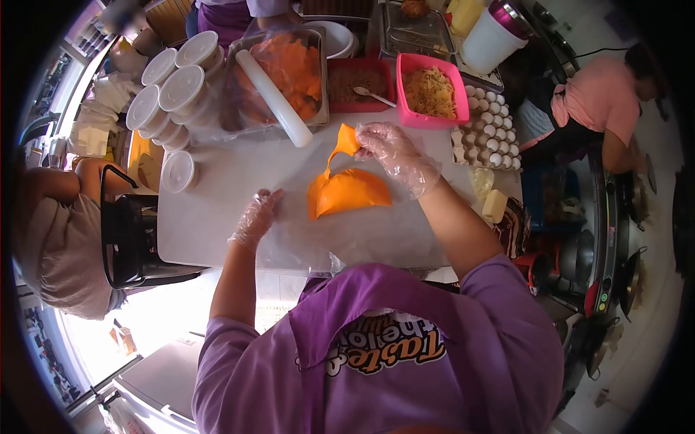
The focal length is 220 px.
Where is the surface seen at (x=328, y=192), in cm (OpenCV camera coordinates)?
(-5.6, -7.3, 53.2)

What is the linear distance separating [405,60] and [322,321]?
2.205 ft

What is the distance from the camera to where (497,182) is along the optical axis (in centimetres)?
59.9

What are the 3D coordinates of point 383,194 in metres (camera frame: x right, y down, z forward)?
(0.078, -0.070, 0.539)

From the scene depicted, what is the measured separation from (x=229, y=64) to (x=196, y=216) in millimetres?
423

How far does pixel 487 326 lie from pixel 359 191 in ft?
1.32

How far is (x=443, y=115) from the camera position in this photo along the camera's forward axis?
0.51 metres

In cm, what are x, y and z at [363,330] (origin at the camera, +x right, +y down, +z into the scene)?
(1.4, 12.5, 23.7)

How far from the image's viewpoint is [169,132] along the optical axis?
1.221 feet

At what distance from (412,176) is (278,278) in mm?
1117

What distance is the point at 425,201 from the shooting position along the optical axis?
338 mm

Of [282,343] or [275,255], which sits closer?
[282,343]

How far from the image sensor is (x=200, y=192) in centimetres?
50.6

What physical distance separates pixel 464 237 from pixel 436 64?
0.52 metres

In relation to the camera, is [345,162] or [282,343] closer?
[282,343]

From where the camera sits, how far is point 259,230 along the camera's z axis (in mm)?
455

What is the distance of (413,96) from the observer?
19.81 inches

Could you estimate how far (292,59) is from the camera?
0.40m

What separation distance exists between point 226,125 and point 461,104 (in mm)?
581

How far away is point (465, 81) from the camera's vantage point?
1.806 feet
